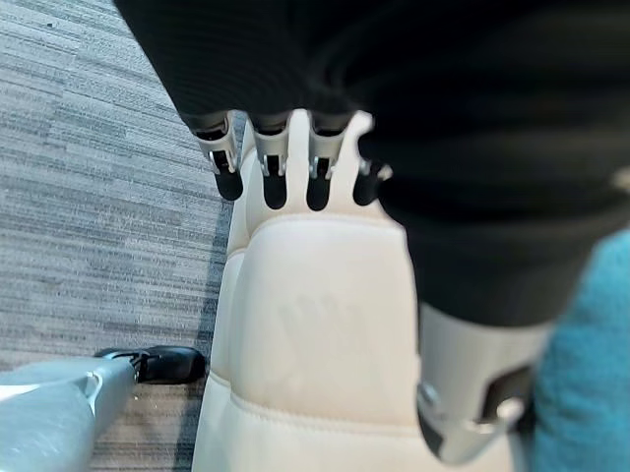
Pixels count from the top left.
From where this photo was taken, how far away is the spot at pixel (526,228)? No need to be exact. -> Estimated at 4 centimetres.
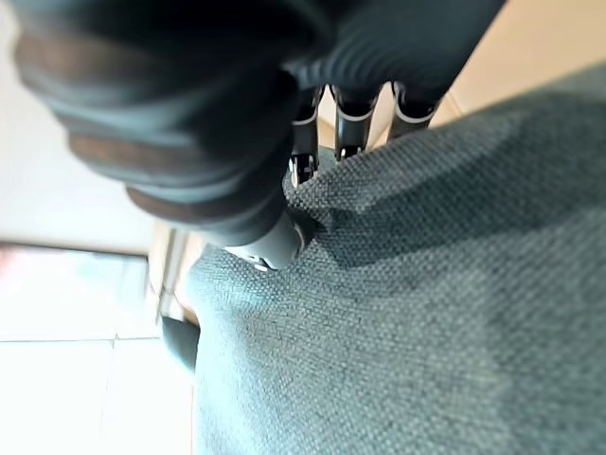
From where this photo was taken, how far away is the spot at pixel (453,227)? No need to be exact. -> Estimated at 9 centimetres.
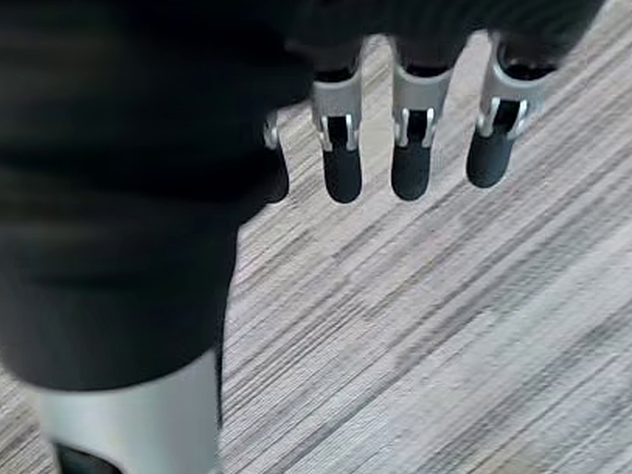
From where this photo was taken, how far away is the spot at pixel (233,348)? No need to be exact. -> Estimated at 63 centimetres.
